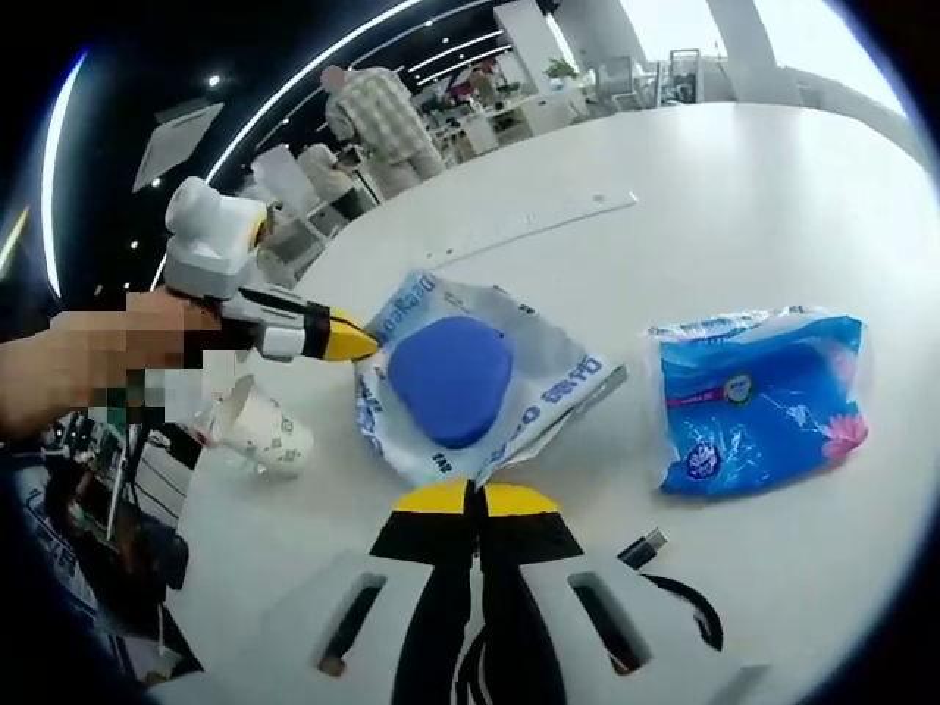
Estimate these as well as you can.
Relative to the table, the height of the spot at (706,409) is 2.0 cm.
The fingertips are 3.4 cm off the table.
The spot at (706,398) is 2.1 cm above the table.
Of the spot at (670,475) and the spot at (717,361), the spot at (670,475) is lower.
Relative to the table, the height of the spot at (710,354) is 4.7 cm.
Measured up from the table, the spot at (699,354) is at 4.8 cm.
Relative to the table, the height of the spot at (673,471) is 1.6 cm.
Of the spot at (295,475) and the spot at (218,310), the spot at (295,475) is lower.
